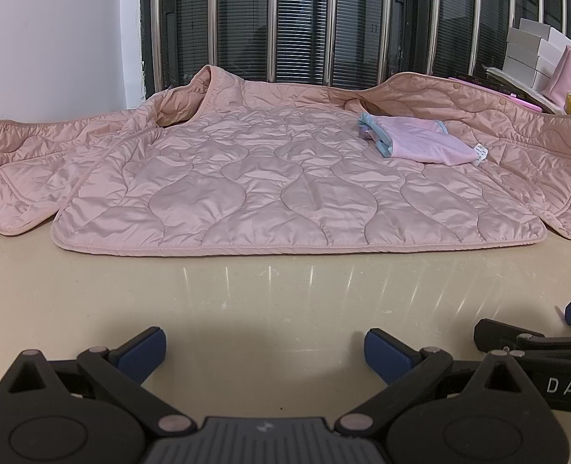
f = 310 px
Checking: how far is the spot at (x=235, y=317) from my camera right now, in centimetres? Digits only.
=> 16.8
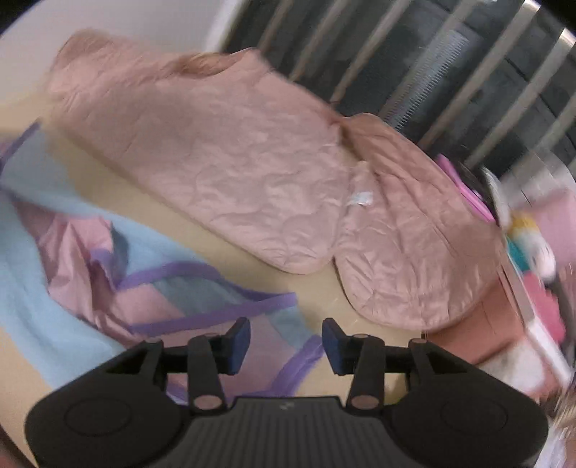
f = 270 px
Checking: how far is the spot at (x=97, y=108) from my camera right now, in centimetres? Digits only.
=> 29.2
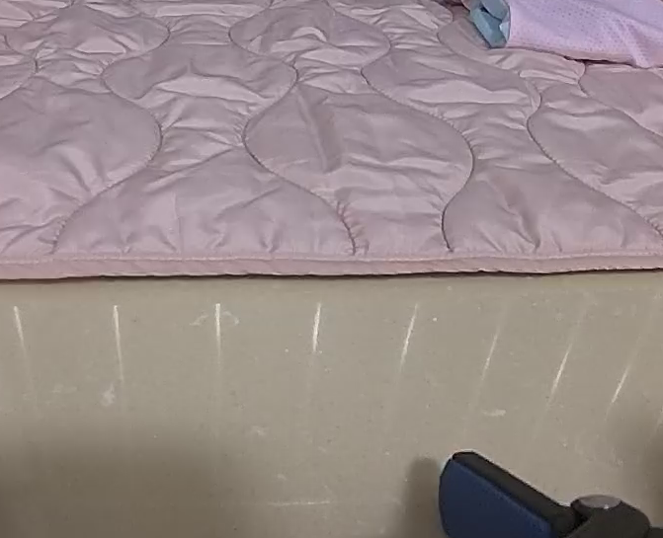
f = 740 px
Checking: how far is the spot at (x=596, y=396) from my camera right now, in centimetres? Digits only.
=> 19.4
